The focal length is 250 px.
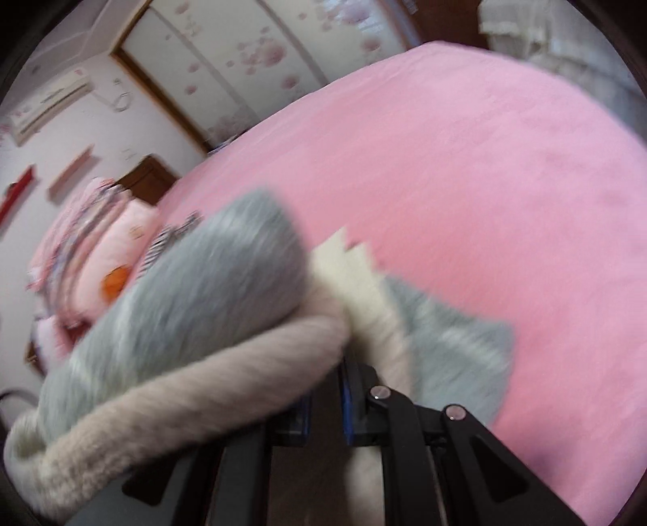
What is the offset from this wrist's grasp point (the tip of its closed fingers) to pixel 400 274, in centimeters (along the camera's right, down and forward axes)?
(5.0, -4.0, 3.5)

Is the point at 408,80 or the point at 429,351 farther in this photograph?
the point at 408,80

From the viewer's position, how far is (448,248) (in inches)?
6.03

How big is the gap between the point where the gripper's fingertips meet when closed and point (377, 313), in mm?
37

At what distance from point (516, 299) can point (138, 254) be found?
1242 mm

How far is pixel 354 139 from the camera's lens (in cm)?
33.2

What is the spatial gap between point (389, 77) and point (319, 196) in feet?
1.85

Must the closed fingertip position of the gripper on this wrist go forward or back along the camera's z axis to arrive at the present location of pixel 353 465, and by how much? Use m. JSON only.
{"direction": "back", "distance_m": 0.032}

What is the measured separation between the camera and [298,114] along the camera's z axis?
0.75 meters

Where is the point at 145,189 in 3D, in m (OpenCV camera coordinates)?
(-1.365, -0.682, 1.417)

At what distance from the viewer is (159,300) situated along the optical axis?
0.200 feet

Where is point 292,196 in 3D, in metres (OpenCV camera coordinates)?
(-0.045, -0.115, 0.324)

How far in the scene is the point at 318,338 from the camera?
0.265 feet

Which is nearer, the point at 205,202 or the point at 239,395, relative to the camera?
the point at 239,395

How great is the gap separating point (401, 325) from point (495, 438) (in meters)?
0.09

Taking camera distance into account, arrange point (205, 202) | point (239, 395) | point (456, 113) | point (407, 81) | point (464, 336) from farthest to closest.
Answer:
point (205, 202)
point (407, 81)
point (456, 113)
point (464, 336)
point (239, 395)

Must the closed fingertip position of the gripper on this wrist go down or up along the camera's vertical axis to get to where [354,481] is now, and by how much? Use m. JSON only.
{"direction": "down", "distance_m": 0.064}

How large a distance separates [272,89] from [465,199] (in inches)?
82.52

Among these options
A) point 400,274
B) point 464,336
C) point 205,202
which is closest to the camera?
point 464,336

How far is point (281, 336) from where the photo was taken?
0.246 feet

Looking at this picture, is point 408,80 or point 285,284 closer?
point 285,284

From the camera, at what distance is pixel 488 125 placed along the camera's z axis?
7.63 inches

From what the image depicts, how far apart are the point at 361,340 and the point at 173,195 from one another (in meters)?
1.79

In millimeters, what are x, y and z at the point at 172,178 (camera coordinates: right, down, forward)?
(-1241, -816, 1599)

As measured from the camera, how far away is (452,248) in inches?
5.97

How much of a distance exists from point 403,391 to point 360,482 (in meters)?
0.05

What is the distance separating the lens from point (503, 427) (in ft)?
0.27
